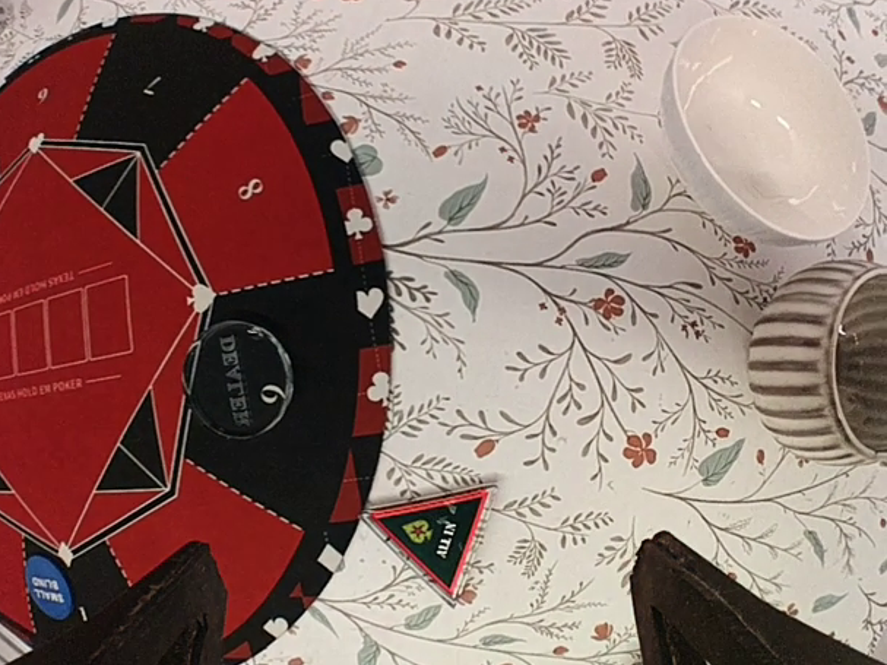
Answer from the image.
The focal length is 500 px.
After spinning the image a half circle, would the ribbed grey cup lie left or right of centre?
left

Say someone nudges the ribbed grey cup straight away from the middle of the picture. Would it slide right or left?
right

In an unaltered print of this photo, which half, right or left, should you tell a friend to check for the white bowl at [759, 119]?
right

